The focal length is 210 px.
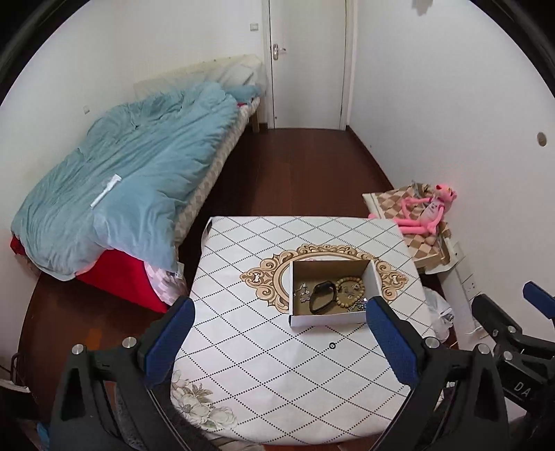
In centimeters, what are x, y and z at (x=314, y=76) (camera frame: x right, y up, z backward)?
(38.6, 171.9, -180.3)

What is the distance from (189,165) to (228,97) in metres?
1.027

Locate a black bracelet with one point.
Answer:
(322, 297)

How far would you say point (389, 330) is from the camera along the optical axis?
0.273ft

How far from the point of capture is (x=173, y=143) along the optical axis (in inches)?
29.77

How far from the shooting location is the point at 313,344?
38.1 cm

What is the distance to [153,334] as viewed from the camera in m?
0.073

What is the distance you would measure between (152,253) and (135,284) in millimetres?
217

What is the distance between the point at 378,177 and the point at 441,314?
122.9cm

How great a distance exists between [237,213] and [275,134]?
1.347m

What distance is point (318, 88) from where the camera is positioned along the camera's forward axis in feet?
6.292

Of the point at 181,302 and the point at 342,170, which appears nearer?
the point at 181,302

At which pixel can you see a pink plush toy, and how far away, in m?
(427, 212), 0.814 m

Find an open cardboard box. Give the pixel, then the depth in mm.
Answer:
(302, 319), 367 mm

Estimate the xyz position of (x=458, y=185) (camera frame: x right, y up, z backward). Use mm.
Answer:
(797, 223, -675)

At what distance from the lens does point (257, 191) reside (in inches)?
57.73

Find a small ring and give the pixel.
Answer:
(332, 345)

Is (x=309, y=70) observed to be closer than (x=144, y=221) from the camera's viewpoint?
No

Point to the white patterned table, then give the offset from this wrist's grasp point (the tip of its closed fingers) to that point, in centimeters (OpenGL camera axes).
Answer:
(250, 364), offset (-5.5, -21.3, -22.4)

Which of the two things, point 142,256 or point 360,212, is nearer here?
point 142,256

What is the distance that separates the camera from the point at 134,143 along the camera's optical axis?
0.922m

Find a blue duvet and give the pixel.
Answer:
(132, 173)

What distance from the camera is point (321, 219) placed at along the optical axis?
0.615 metres
